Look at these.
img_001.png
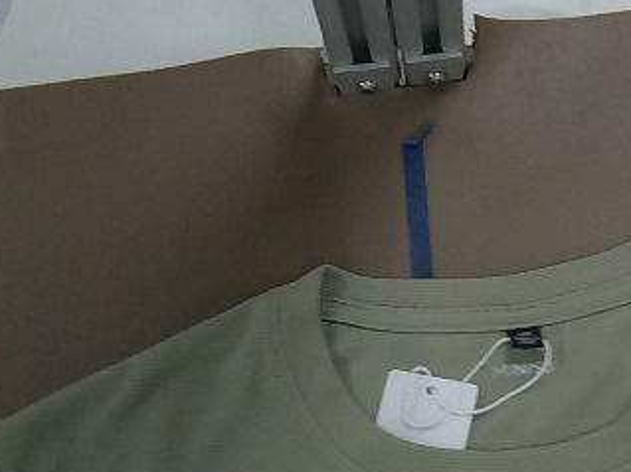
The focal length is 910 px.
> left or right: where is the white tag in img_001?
right
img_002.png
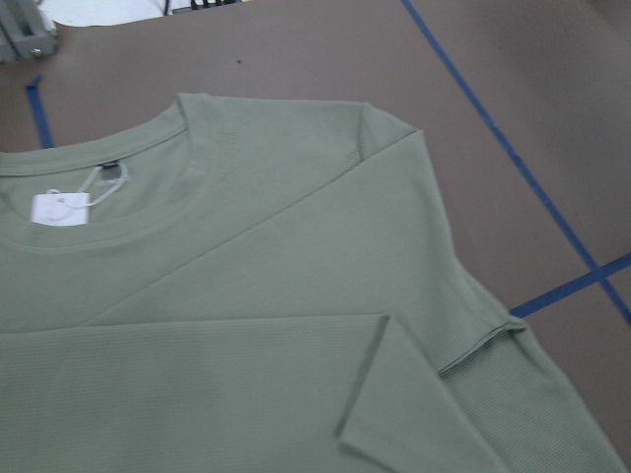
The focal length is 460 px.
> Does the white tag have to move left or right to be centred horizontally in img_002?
right
